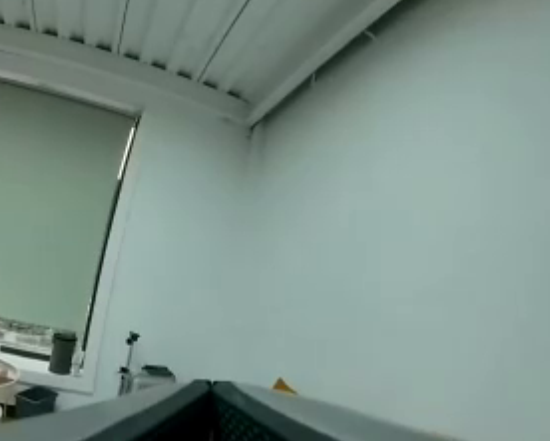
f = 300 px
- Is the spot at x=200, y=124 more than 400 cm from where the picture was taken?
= Nope.
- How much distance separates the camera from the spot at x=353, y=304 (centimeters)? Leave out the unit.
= 133
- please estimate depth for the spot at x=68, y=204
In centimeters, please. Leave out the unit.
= 188
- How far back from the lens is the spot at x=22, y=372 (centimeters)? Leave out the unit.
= 136
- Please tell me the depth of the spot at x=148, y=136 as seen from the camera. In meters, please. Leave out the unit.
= 2.17
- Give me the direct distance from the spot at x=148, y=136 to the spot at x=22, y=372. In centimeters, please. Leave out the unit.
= 192
